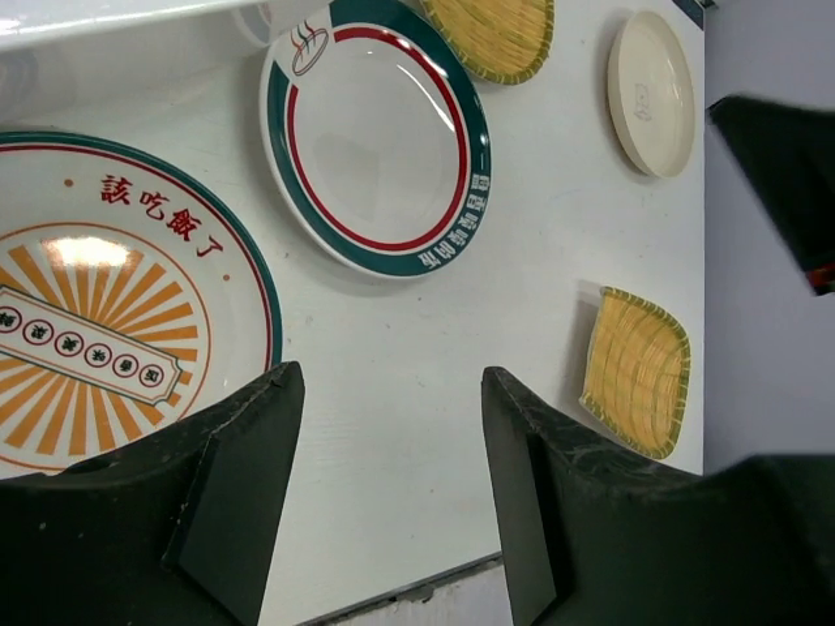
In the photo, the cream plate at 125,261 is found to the left of the gripper.
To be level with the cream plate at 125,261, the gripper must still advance 11.0 cm.
